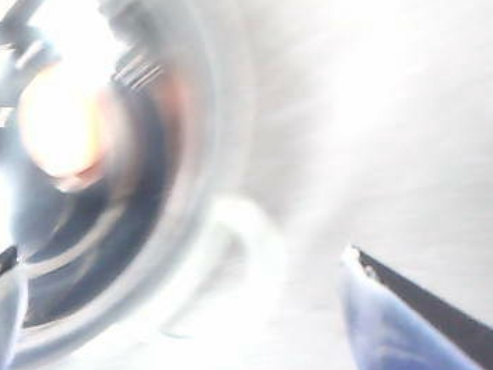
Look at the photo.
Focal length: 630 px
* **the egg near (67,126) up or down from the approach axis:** Down.
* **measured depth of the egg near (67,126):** 38.8 cm.
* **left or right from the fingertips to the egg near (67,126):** Left.
